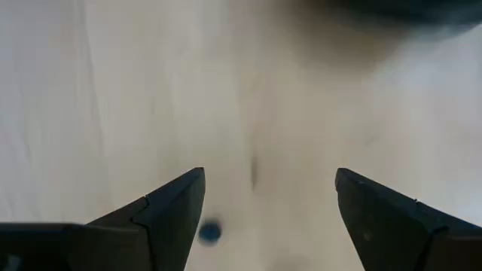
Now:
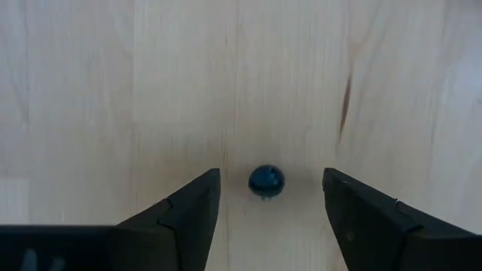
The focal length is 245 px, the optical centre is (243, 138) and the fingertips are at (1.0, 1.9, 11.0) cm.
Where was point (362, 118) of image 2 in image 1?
[268, 177]
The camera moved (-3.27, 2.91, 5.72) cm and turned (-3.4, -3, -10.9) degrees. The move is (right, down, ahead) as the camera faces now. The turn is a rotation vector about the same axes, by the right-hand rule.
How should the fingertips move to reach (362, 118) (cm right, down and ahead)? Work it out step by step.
Match in image 1: (268, 177)
Lens distortion: small
Corrected for the turn = (268, 177) rotated by (3.4, 3, 10.9) degrees = (274, 168)
Disparity in x = 274 - 362 = -88 px
Pixels from centre = 274 - 243 = 31 px
Depth = (focal length × move right - pixels from centre × move ahead) / disparity = (245 × (-3.27) - 31 × 5.72) / (-88) = (-801.15 - 177.32) / (-88) = -978.47 / (-88) = 11.1 cm
Right of the camera = (x - centre x) × depth / focal length = (362 - 243) × 11.1 / 245 = 5.4 cm
Down from the camera = (y - centre y) × depth / focal length = (118 - 138) × 11.1 / 245 = -0.9 cm
From the fingertips = (right, down, depth) - fingertips = (5.4, -0.9, 11.1) - (1.0, 1.9, 11.0) = (4.4, -2.8, 0.1) cm
Would closing now pinch that exact spot? no
